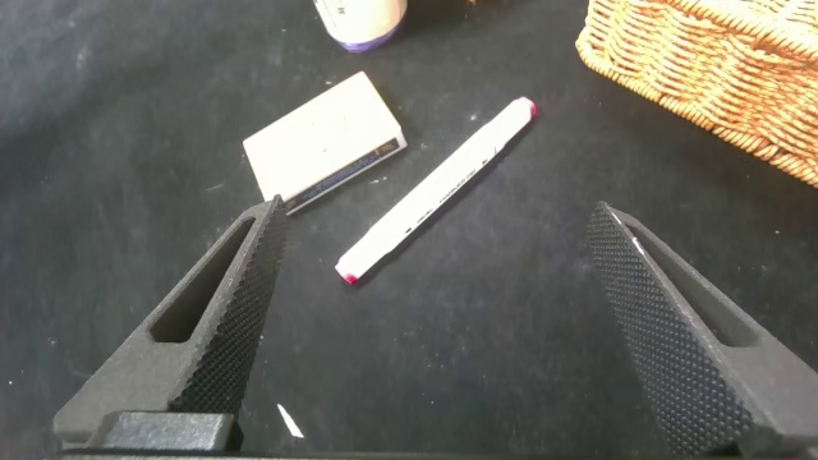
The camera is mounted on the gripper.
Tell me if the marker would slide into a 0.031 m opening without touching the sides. Yes
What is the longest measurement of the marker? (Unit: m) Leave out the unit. 0.150
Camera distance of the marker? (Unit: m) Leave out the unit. 0.237
